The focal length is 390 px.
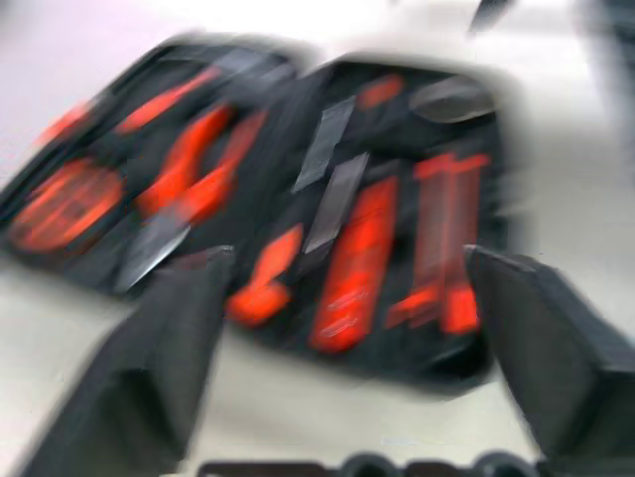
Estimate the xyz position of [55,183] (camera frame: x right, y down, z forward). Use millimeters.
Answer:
(-152, -33, 224)

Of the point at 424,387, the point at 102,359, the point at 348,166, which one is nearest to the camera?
the point at 102,359

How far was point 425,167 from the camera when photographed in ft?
0.775

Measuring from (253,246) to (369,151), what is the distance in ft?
0.320

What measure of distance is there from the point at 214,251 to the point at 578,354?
8.0 centimetres

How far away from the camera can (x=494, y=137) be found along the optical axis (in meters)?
0.251

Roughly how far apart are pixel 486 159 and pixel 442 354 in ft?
0.428

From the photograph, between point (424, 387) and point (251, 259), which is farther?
point (251, 259)

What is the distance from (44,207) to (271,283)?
137mm

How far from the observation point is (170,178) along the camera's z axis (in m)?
0.227

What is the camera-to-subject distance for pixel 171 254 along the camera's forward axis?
20.0 centimetres

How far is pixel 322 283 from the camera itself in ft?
0.635

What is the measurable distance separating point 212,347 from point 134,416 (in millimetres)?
26

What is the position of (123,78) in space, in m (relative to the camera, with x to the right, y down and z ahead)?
(-0.142, -0.119, 0.283)

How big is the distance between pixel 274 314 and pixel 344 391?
0.046 metres

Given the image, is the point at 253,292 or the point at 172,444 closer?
the point at 172,444

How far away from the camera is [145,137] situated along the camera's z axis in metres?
0.249

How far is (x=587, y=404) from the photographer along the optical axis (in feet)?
0.205

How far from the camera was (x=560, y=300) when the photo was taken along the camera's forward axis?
70 mm

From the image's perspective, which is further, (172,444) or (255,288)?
(255,288)

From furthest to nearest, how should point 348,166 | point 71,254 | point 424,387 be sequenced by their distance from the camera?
1. point 348,166
2. point 71,254
3. point 424,387

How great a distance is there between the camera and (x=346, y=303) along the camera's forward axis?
7.22 inches

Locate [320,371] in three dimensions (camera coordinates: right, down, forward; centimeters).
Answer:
(0.2, 5.7, 17.0)
